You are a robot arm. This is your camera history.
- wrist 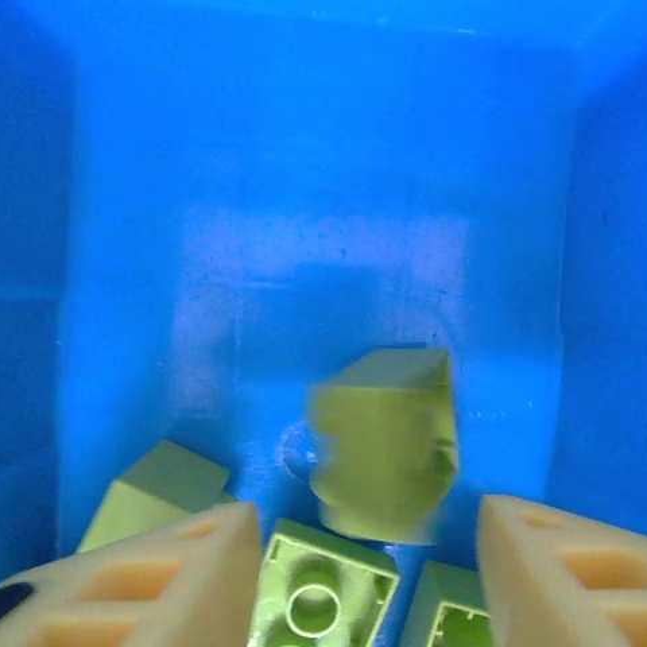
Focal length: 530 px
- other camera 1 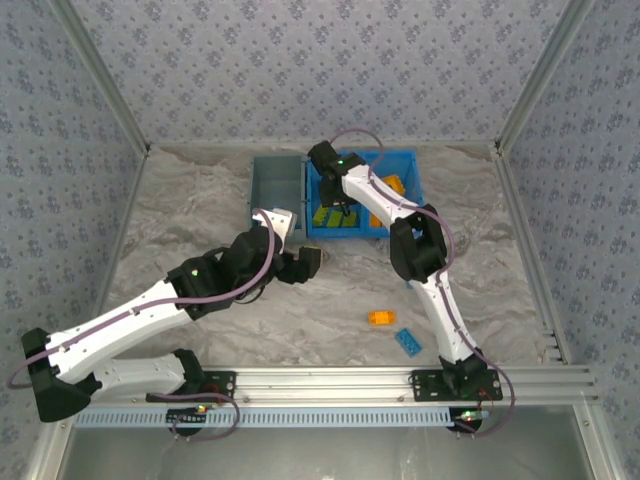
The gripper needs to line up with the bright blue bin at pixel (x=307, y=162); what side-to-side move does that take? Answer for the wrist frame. left by 0.6 in
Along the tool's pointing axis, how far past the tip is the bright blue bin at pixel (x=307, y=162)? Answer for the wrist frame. around 2.6 in
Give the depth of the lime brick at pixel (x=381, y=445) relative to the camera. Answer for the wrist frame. around 3.4 in
